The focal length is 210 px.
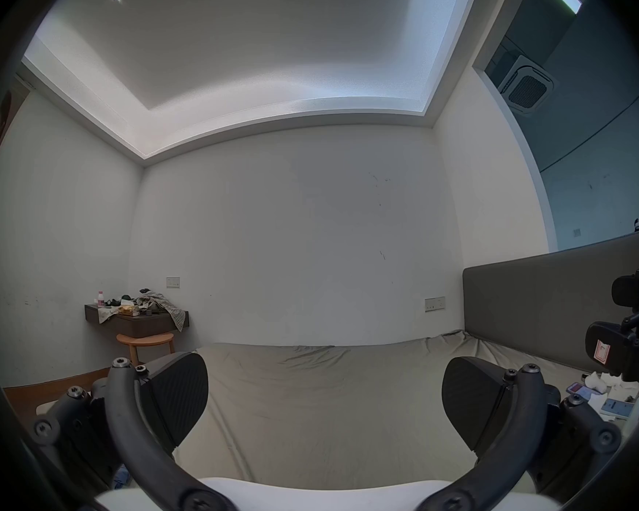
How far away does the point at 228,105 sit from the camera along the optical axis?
1.62 m

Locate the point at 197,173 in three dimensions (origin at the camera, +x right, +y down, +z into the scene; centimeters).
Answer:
(-119.8, -80.2, 172.3)

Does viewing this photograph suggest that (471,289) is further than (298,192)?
No

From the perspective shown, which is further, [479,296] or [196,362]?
[479,296]

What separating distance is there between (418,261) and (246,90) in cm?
215.4

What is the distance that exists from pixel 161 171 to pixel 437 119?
9.608 ft

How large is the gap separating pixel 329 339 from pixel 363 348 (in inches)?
10.05

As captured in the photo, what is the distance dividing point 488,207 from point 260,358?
1791 mm

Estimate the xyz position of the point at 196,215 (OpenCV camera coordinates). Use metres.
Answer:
(-1.117, -0.354, 1.657)

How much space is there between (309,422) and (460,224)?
168.8 cm

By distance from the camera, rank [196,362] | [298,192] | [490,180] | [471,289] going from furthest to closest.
[298,192], [471,289], [490,180], [196,362]

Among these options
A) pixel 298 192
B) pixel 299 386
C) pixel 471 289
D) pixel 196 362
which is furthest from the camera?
pixel 298 192

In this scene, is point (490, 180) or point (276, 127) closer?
point (490, 180)

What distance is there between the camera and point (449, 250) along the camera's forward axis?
4.724 ft

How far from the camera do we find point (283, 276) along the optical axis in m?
1.52

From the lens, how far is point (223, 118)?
168.9cm

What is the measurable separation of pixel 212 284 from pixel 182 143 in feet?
4.86

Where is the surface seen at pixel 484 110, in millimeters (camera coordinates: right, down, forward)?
(1070, -949, 846)

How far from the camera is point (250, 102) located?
1.64 meters

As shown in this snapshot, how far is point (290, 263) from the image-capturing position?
1.53 meters

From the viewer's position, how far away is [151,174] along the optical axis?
5.925 feet

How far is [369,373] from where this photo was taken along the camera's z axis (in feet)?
3.01

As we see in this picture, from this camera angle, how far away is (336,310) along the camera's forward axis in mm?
1454
